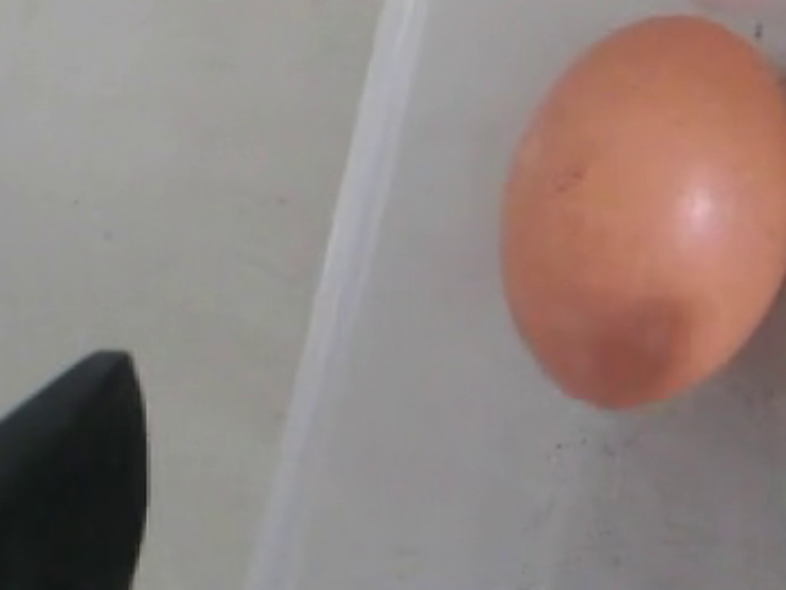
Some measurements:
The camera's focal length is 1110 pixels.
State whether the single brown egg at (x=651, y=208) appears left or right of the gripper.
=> Right.
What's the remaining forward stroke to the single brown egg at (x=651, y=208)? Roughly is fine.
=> Approximately 1in.
